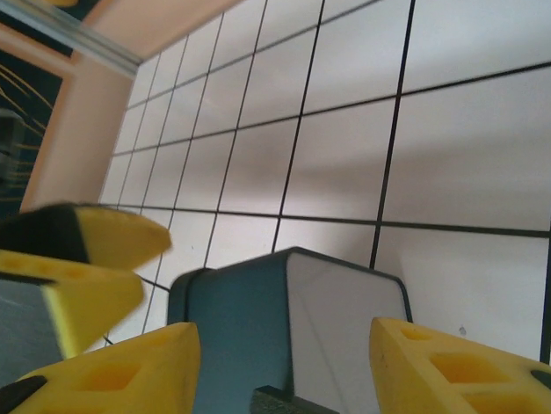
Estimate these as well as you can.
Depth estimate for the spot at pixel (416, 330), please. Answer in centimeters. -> Approximately 8.0 cm
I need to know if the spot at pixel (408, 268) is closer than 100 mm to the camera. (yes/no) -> No
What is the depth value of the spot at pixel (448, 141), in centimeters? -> Approximately 22.9 cm
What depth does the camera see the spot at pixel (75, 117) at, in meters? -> Approximately 0.707 m
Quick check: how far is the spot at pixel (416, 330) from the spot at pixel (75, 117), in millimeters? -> Approximately 797 mm
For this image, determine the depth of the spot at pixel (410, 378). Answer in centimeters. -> Approximately 6.5 cm
